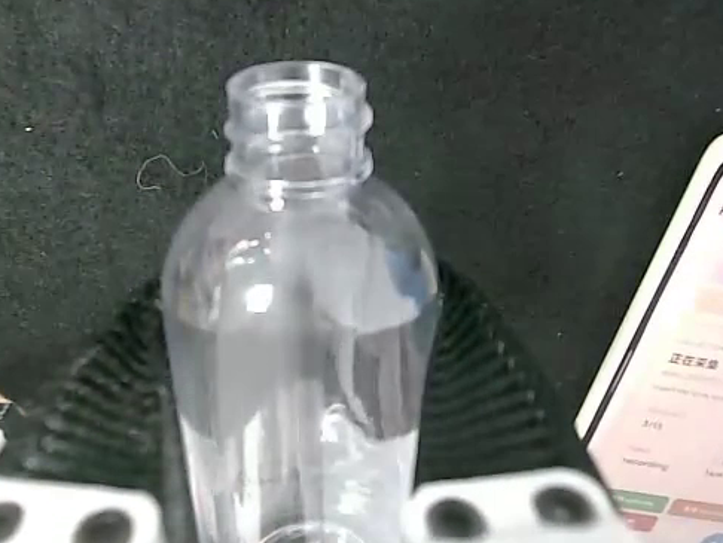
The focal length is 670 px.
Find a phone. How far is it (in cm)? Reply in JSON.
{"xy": [696, 418], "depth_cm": 19.5}
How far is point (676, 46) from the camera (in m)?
0.159
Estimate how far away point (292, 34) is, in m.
0.160
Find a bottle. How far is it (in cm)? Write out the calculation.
Position in the image: (302, 301)
Edge pixels: (164, 310), (438, 310)
Size in the image = 438 - 164 = 274 px
Physical size ≈ 4.6 cm
Distance from the camera = focal length × physical size / size in the image = 670 × 4.6 / 274 = 11.2 cm
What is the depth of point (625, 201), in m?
0.176
